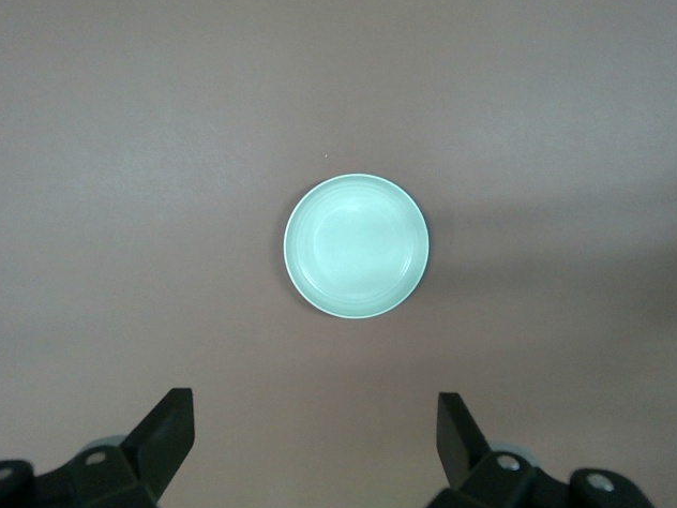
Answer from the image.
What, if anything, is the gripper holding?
The gripper isn't holding anything.
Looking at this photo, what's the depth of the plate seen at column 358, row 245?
535 mm
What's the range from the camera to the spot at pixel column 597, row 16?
491 mm
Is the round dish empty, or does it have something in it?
The round dish is empty.
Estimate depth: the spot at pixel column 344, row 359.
558 mm
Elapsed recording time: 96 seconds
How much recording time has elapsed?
The elapsed recording time is 96 seconds.
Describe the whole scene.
A round, pale turquoise plate sits on a plain greyish-beige surface. Two black gripper fingers reach in from the bottom left and bottom right corners, and soft shadows fall across the right side.
